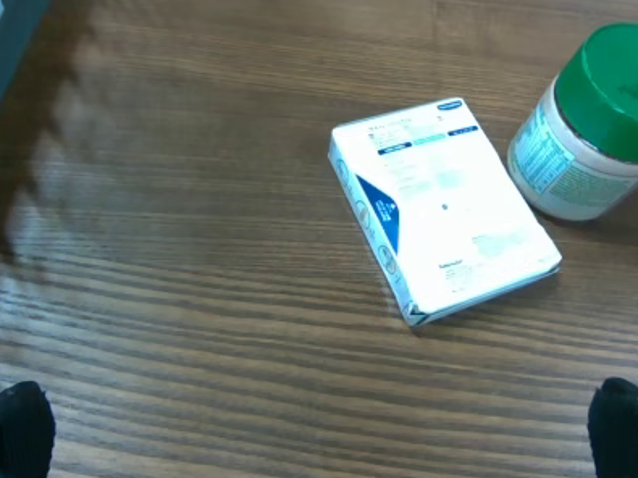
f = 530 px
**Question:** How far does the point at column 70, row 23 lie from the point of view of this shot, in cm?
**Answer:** 32.3 centimetres.

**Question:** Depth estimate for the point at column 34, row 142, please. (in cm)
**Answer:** 28.2 centimetres.

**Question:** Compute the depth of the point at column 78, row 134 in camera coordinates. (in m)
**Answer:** 0.286 metres.

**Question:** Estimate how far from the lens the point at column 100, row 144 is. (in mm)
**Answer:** 285 millimetres.

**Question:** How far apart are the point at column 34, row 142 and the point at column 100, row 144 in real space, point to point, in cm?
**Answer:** 3.5 centimetres.

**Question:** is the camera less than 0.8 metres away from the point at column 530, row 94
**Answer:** Yep.

